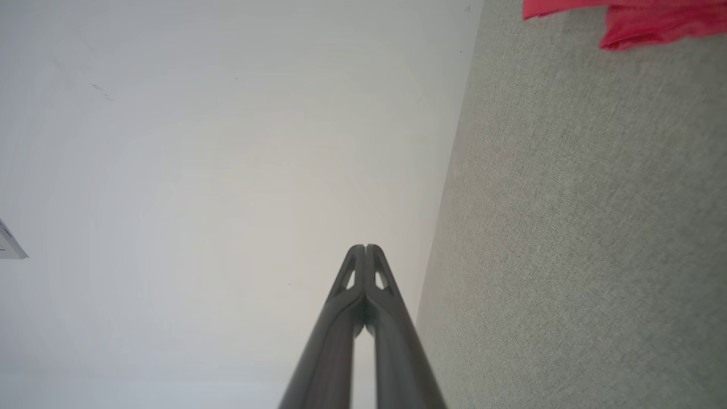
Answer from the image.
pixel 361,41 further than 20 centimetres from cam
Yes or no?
yes
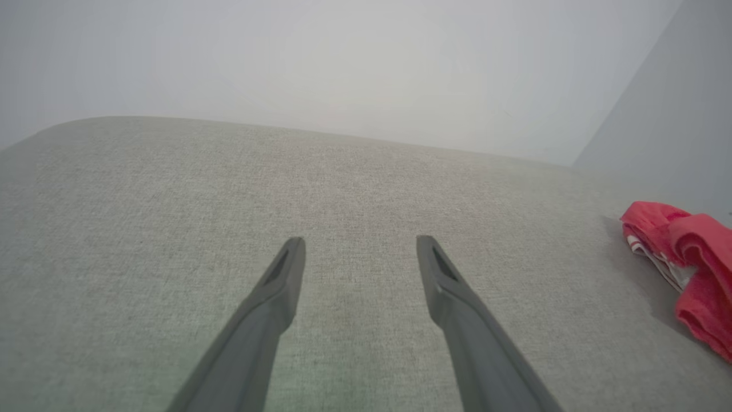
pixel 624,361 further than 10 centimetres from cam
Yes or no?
yes
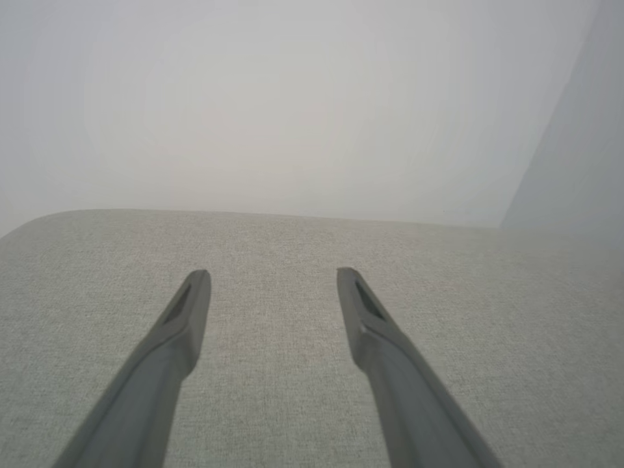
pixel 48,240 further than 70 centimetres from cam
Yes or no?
no
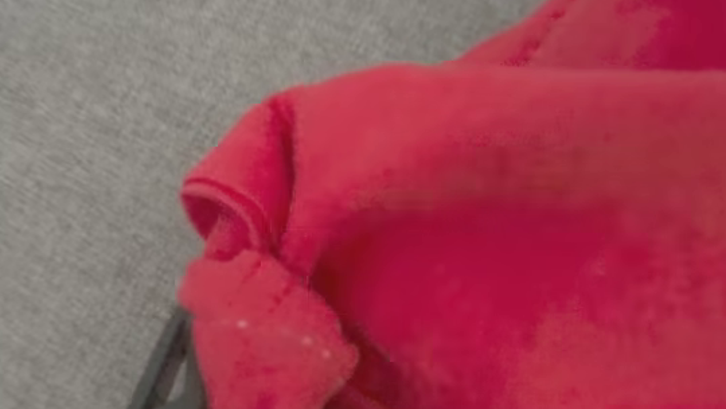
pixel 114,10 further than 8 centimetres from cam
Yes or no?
yes
